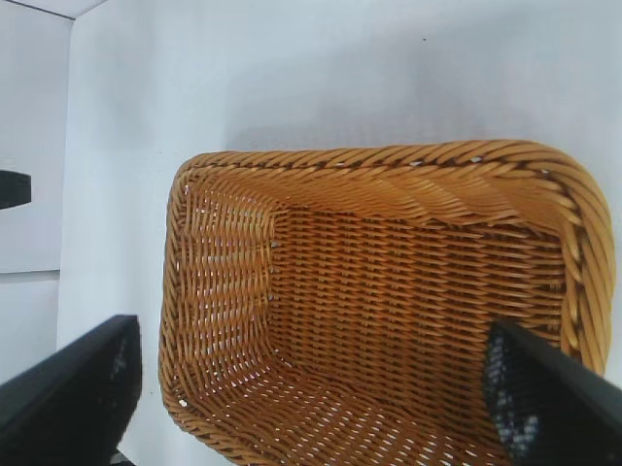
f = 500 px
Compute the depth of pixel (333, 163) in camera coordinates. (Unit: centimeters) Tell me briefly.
The distance from the camera to pixel (333, 163) is 24.9 centimeters.

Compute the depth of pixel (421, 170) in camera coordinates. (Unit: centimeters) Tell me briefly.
The distance from the camera to pixel (421, 170) is 20.9 centimeters.

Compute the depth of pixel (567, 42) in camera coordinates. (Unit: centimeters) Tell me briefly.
The distance from the camera to pixel (567, 42) is 25.4 centimeters.

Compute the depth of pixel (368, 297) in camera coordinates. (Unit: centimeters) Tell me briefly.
The distance from the camera to pixel (368, 297) is 32.7 centimeters.

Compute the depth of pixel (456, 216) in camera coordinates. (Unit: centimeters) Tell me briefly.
The distance from the camera to pixel (456, 216) is 27.7 centimeters.

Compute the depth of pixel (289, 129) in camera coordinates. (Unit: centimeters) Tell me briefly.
The distance from the camera to pixel (289, 129) is 38.5 centimeters.

